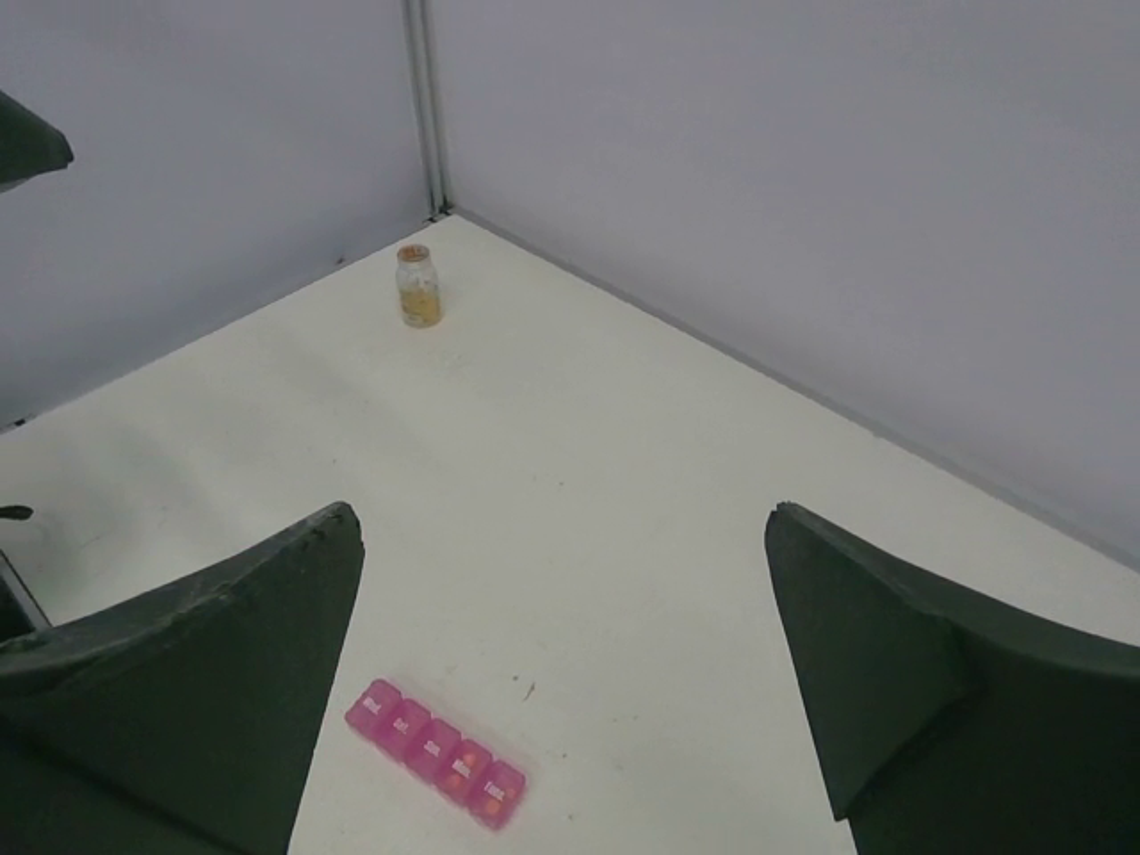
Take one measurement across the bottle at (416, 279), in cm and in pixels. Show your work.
True span: about 10.2 cm
Edges: (412, 244), (423, 327)
Apparent span = sqrt((423 - 412)^2 + (327 - 244)^2) = 84 px
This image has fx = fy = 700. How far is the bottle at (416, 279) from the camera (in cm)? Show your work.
Distance from the camera = focal length * true span / apparent span = 700 * 10.2 / 84 = 85.0 cm
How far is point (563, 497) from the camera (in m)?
0.690
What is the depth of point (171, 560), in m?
0.628
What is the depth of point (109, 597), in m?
0.602
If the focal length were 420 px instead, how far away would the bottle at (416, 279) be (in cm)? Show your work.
Distance from the camera = focal length * true span / apparent span = 420 * 10.2 / 84 = 51.0 cm
